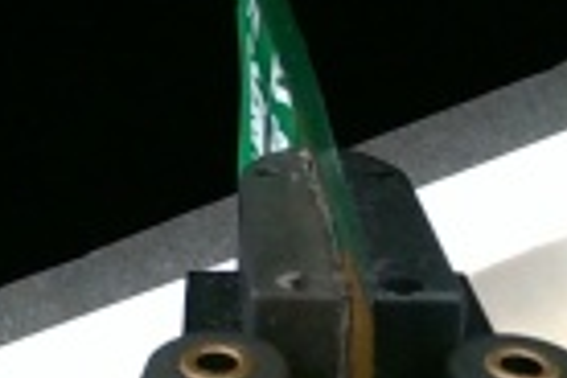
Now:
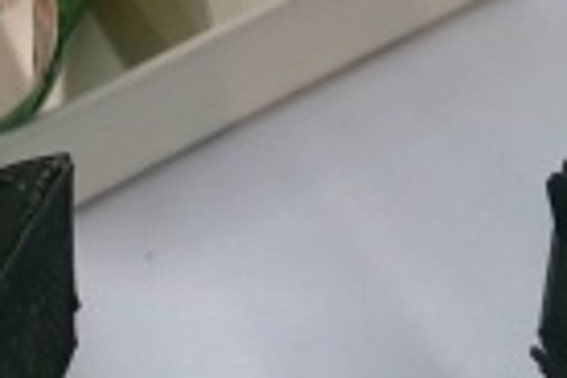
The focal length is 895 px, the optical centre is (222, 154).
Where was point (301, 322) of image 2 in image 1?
out of view
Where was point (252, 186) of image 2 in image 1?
out of view
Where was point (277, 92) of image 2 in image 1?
out of view
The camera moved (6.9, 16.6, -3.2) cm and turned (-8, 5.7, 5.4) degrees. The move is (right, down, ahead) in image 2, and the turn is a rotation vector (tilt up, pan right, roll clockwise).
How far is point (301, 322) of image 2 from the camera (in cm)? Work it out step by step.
In image 1: out of view, so can't triangulate
Depth by eye ≈ 25.4 cm
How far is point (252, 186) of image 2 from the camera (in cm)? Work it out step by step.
In image 1: out of view, so can't triangulate
Depth by eye ≈ 29.0 cm
